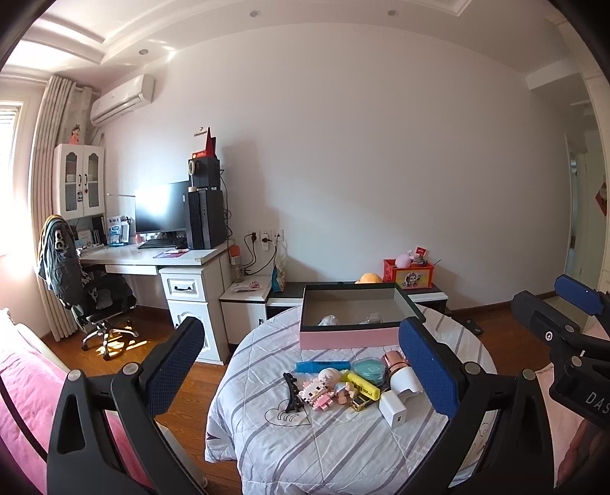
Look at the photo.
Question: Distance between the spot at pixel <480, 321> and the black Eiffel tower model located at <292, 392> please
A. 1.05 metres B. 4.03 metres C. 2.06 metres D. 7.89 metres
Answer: C

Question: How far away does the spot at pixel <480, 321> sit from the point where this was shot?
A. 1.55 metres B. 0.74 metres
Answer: A

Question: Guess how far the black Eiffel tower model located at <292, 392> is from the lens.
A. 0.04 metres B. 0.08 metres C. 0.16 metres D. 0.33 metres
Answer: D

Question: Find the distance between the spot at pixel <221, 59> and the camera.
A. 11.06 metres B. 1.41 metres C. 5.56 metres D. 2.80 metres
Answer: B

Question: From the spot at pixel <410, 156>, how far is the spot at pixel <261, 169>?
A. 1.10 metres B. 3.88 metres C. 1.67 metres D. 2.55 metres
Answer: A

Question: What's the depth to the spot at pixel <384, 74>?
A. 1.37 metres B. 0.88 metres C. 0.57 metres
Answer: A

